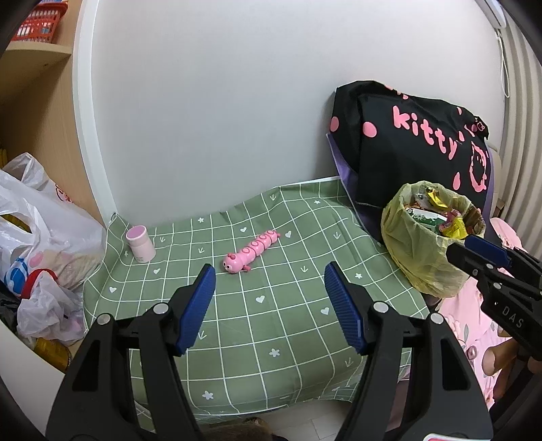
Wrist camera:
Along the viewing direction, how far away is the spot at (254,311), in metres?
Approximately 0.301 metres
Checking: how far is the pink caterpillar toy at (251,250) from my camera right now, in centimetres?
Approximately 38.8 centimetres
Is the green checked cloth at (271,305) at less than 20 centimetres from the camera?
Nope
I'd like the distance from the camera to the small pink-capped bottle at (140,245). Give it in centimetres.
Approximately 36.4 centimetres
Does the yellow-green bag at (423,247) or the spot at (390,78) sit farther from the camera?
The spot at (390,78)
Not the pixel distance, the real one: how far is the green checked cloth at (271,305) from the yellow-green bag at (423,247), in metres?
Approximately 0.280 metres
